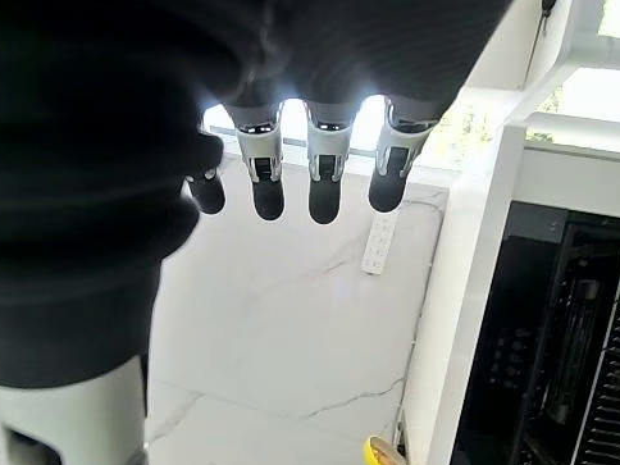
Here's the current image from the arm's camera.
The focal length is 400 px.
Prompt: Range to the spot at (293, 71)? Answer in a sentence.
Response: In camera coordinates, the spot at (293, 71) has a depth of 8.1 centimeters.

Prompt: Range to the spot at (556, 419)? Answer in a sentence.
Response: In camera coordinates, the spot at (556, 419) has a depth of 70.1 centimeters.

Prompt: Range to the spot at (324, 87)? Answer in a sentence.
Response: In camera coordinates, the spot at (324, 87) has a depth of 8.9 centimeters.

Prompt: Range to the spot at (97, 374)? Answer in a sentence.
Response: In camera coordinates, the spot at (97, 374) has a depth of 5.9 centimeters.

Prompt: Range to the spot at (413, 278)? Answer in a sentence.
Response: In camera coordinates, the spot at (413, 278) has a depth of 124.2 centimeters.

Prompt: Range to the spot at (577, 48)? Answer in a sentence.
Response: In camera coordinates, the spot at (577, 48) has a depth of 69.5 centimeters.

